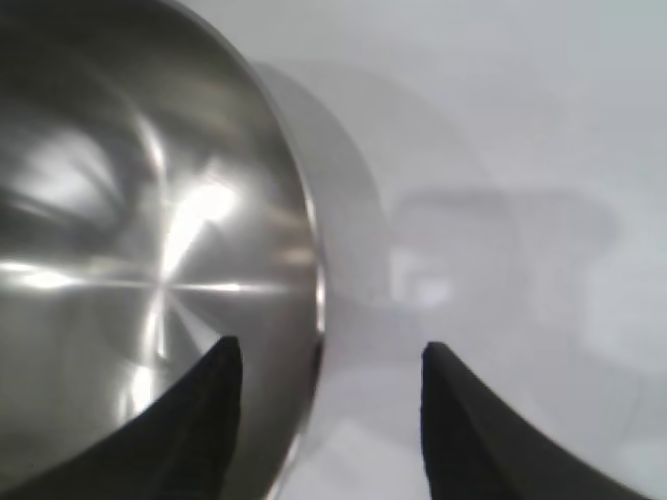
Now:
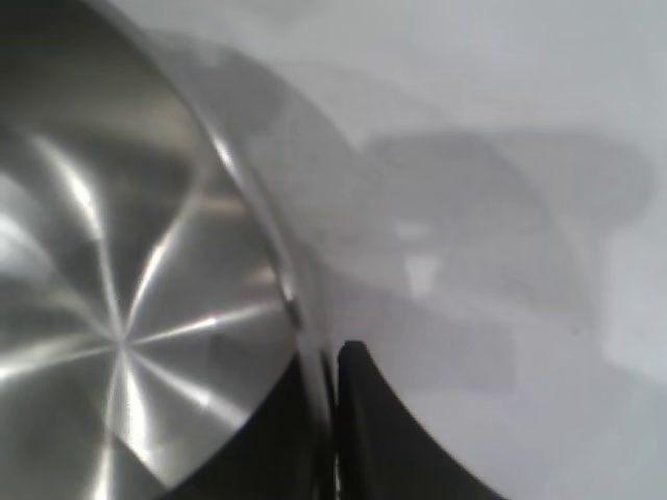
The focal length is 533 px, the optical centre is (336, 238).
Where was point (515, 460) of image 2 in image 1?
[363, 395]
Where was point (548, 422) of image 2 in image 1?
[384, 364]
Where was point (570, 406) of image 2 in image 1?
[397, 351]
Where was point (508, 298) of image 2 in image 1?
[353, 277]
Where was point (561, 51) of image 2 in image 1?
[377, 103]
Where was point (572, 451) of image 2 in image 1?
[401, 383]
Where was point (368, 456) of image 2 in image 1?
on the gripper
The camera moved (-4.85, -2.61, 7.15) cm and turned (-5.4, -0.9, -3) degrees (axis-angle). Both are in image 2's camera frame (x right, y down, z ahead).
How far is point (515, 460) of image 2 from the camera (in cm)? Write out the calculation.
Same point in image 1: (363, 395)
Lens distortion: small
Corrected for the turn = (363, 395) rotated by (5.4, 0.9, 3) degrees = (364, 343)
Parallax in x = 364 - 515 = -151 px
Pixels from centre = 364 - 336 = 28 px
Depth = (focal length * move right - pixels from centre * move ahead) / parallax = (533 * (-4.85) - 28 * 7.15) / (-151) = (-2585.05 - 200.2) / (-151) = -2785.25 / (-151) = 18.4 cm
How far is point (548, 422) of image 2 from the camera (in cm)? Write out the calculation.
Same point in image 1: (384, 364)
Lens distortion: small
Corrected for the turn = (384, 364) rotated by (5.4, 0.9, 3) degrees = (386, 315)
Parallax in x = 386 - 548 = -162 px
Pixels from centre = 386 - 336 = 50 px
Depth = (focal length * move right - pixels from centre * move ahead) / parallax = (533 * (-4.85) - 50 * 7.15) / (-162) = (-2585.05 - 357.5) / (-162) = -2942.55 / (-162) = 18.2 cm
